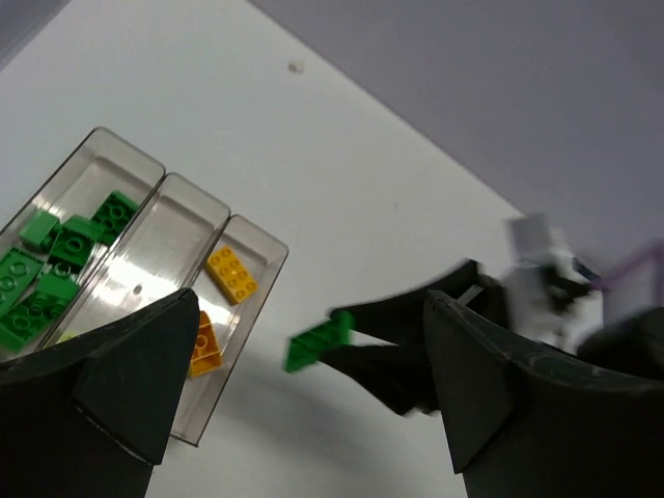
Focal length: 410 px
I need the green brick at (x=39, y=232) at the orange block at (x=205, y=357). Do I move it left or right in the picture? Right.
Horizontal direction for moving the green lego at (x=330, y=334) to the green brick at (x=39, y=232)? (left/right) Left.
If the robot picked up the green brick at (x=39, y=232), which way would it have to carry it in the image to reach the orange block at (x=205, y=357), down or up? Down.
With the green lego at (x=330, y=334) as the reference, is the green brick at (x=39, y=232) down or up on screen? Up.
